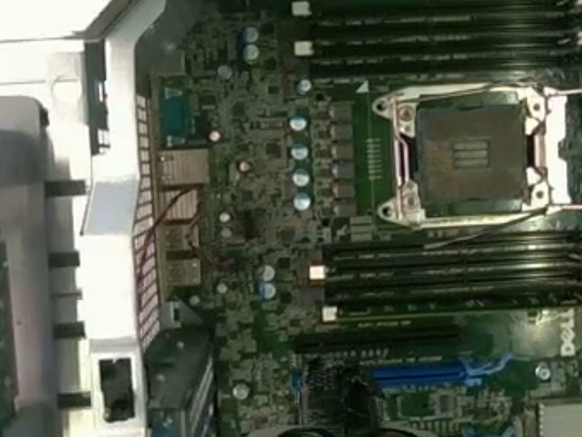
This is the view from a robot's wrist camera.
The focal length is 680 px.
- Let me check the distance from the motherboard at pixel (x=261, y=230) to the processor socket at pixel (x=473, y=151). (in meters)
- Around 0.121m, point to point.
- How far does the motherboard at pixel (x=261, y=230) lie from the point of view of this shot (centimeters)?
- It's roughly 36.0cm from the lens.
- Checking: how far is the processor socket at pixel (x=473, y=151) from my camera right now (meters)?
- Looks like 0.356m.
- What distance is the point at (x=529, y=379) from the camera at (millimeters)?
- The point at (x=529, y=379) sits about 369mm away.
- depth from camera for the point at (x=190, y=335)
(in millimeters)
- The camera is 346mm from the point at (x=190, y=335).
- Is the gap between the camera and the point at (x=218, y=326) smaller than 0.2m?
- no
